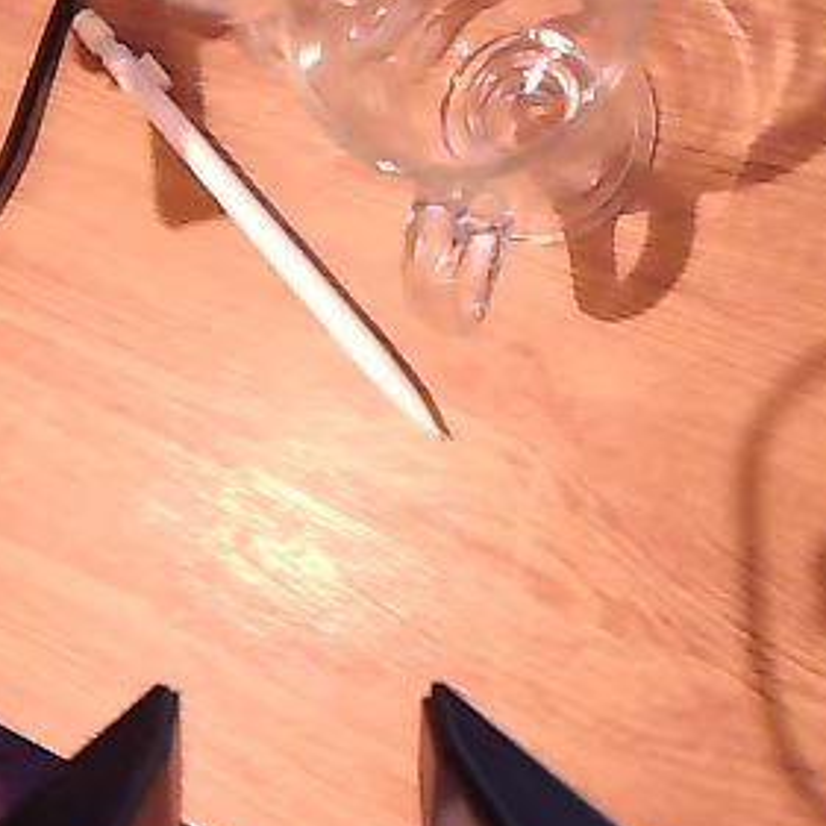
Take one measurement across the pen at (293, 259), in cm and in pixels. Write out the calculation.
Physical span ~ 15.1 cm
Opposite edges: (83, 10), (441, 434)
Span in the image = sqrt((441 - 83)**2 + (434 - 10)**2) = 555 px
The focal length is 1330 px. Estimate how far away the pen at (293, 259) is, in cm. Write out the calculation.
Depth = focal length * physical span / span in the image = 1330 * 15.1 / 555 = 36.2 cm
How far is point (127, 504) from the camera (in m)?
0.365
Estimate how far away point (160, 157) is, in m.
0.362
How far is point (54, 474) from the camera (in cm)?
37.2
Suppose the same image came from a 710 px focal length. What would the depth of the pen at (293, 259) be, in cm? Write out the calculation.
Depth = focal length * physical span / span in the image = 710 * 15.1 / 555 = 19.3 cm
